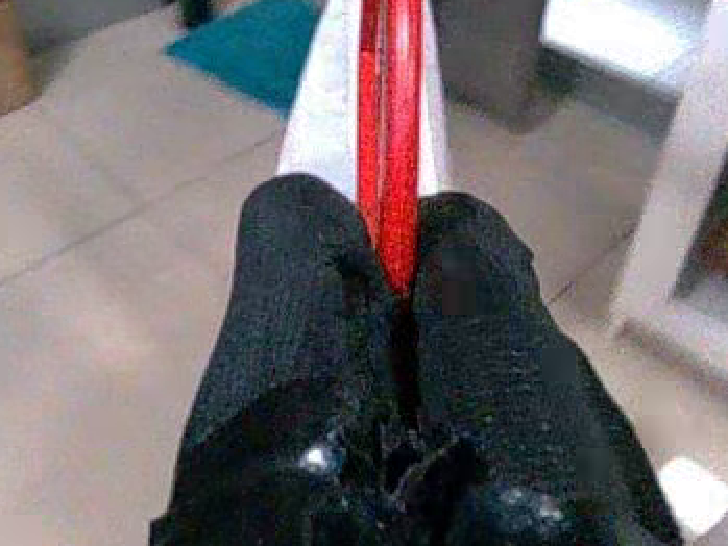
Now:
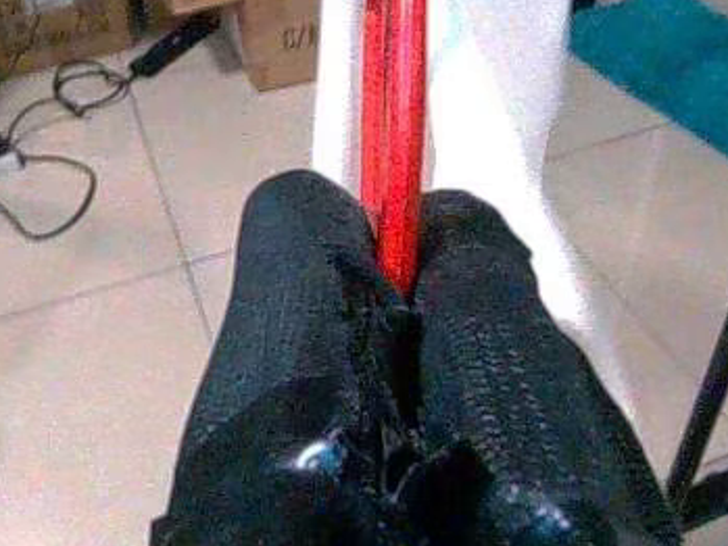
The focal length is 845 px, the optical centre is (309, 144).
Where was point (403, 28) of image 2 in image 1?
moved
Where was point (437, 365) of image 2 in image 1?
on the gripper
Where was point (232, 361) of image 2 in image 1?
on the gripper
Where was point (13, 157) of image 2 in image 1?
out of view
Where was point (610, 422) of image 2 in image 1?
on the gripper
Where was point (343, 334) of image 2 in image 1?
on the gripper
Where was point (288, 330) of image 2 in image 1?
on the gripper
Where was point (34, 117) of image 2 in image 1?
out of view
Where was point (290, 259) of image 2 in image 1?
on the gripper
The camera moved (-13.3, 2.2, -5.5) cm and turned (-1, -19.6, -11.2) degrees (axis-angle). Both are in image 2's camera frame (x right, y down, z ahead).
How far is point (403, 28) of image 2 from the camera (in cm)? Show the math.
Same point in image 1: it moved, so can't triangulate
Depth by eye ≈ 8.8 cm
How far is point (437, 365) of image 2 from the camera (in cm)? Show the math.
Same point in image 1: it moves with the camera, so can't triangulate
Depth by eye ≈ 6.7 cm
